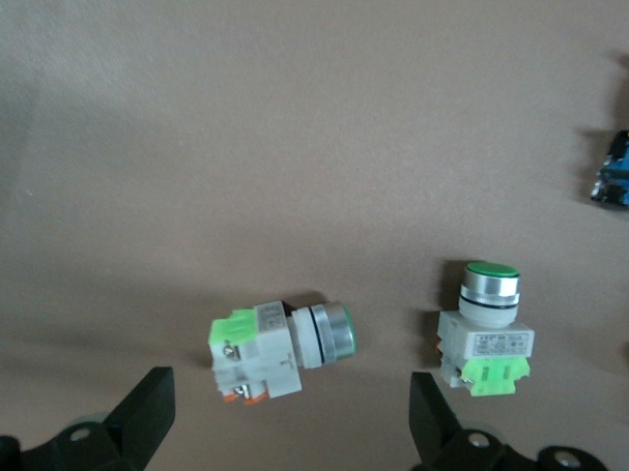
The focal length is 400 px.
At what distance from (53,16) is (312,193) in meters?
0.13

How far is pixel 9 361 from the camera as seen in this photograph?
7.26 inches

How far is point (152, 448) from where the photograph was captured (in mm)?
131

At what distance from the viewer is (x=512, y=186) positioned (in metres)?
0.21

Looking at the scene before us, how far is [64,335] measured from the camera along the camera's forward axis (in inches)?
7.34

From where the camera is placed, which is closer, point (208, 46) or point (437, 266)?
point (208, 46)

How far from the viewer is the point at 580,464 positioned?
0.09 m

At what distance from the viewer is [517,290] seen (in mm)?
196

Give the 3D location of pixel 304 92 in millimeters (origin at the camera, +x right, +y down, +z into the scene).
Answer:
(-5, -65, 185)

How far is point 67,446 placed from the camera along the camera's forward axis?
0.323 ft

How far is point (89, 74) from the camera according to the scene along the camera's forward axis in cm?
17.0

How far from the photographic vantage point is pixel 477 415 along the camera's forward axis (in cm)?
23.3

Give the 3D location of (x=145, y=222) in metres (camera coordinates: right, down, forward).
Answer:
(-0.077, -0.006, 0.184)

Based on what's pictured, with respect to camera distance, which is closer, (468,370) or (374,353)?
(468,370)

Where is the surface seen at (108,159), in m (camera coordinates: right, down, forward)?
(-0.090, -0.033, 0.177)

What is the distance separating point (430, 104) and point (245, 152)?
93 millimetres

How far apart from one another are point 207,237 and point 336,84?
0.09 m

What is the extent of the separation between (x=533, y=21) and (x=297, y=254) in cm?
16.3

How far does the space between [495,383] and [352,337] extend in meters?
0.08

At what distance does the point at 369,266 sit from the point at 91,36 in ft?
0.53

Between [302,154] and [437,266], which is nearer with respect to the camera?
[302,154]
